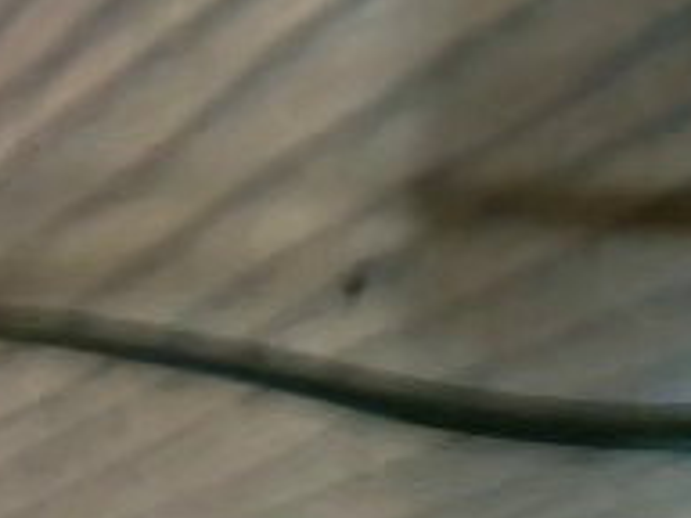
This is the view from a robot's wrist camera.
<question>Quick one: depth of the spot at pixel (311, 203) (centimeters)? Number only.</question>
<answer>14.8</answer>
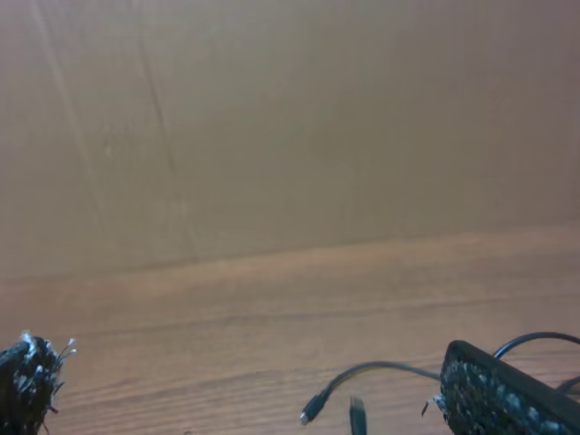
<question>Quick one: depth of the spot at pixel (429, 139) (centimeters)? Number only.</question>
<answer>60.4</answer>
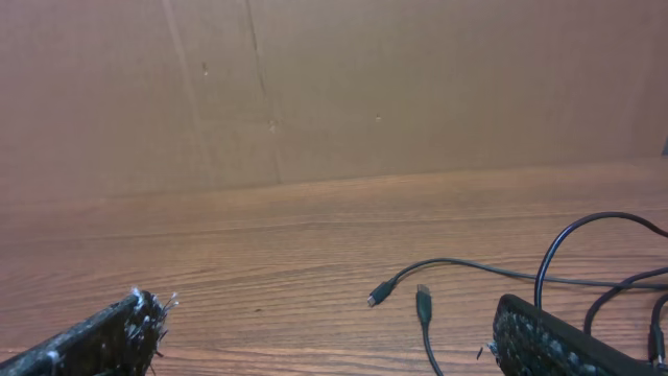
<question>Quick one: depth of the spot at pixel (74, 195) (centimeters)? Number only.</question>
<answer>72.9</answer>
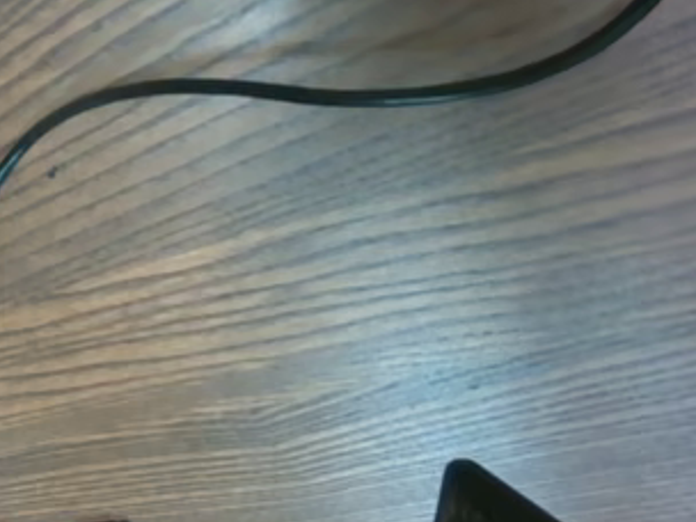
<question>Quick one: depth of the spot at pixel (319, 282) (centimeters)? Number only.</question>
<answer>27.2</answer>
